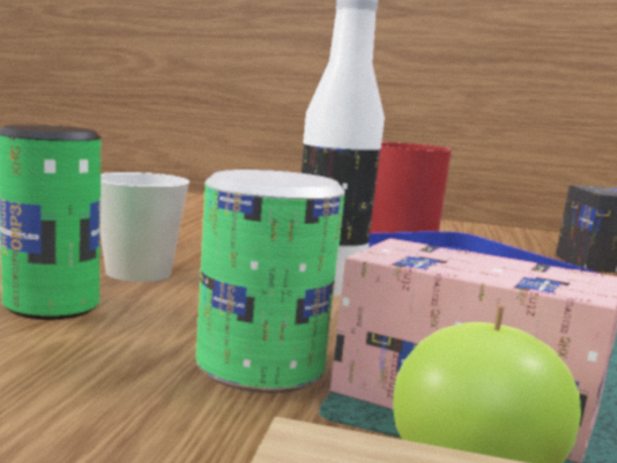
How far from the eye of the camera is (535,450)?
0.895 feet

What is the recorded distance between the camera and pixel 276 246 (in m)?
0.359

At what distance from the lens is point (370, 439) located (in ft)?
0.864

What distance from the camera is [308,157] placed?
1.875 feet

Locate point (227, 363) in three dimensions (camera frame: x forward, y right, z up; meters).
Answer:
(0.374, -0.043, -0.070)

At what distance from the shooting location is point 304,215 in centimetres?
36.0

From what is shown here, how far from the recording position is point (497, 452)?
0.890 ft

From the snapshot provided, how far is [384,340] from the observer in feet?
1.208

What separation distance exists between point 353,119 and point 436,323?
23.7 centimetres

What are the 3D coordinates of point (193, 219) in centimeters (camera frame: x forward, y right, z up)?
(84.5, -13.5, 1.5)

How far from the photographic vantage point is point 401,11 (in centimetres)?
265.6

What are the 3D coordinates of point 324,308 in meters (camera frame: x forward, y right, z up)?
(0.385, 0.008, -0.041)

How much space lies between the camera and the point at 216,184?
0.369 metres
